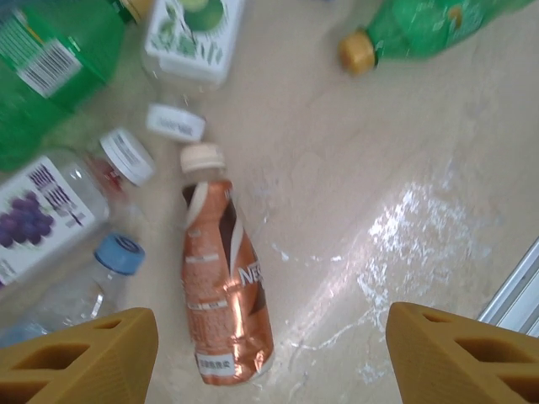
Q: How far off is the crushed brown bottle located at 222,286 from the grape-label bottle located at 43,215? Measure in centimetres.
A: It's about 12.7 centimeters.
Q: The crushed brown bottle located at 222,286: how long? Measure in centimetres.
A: About 16.2 centimeters.
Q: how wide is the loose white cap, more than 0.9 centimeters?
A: yes
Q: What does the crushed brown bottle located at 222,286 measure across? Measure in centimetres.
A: Probably around 5.1 centimeters.
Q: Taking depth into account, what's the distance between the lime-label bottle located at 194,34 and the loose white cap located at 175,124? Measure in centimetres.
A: I'd say 6.1 centimeters.
